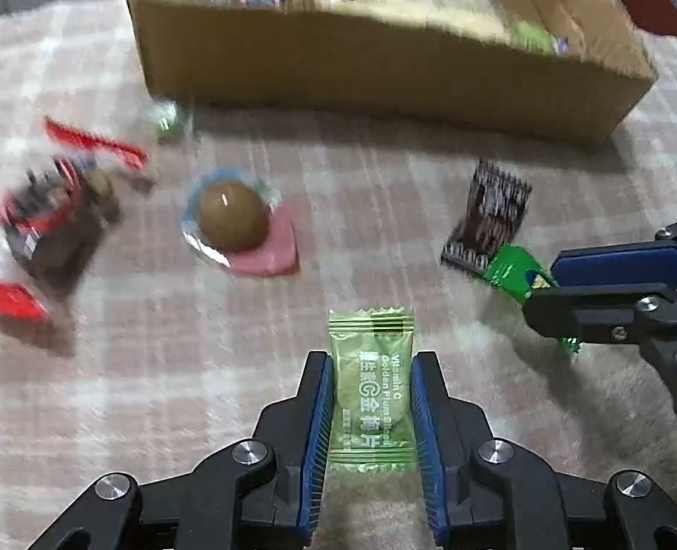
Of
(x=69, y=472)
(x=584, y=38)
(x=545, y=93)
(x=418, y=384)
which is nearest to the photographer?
(x=418, y=384)

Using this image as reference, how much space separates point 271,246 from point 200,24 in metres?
0.09

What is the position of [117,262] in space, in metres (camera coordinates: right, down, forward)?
(-0.087, -0.004, 0.164)

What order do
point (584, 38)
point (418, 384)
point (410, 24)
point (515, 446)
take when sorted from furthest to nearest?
point (584, 38) > point (410, 24) > point (418, 384) > point (515, 446)

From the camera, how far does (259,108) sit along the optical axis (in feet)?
0.67

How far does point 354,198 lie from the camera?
0.19m

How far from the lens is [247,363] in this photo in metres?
0.16

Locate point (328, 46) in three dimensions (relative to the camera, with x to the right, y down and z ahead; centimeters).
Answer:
(-0.5, -9.0, 16.5)

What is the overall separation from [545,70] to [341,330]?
144mm

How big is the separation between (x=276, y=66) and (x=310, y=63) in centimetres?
1.4

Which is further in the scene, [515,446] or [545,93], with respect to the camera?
[545,93]

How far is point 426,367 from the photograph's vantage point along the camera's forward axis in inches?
4.47

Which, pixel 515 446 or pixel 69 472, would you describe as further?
pixel 69 472

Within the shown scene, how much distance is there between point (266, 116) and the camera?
0.664 ft

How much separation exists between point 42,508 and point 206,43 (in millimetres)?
187

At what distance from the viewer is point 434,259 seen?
186 millimetres

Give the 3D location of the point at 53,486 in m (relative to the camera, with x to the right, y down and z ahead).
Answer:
(-0.102, 0.076, 0.125)

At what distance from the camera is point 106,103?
192mm

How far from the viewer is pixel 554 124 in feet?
0.69

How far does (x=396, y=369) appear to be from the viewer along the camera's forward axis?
0.409 feet

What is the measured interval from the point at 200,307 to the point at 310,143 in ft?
0.29

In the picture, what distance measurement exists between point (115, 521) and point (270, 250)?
12.5cm

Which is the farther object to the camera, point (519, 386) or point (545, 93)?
point (545, 93)
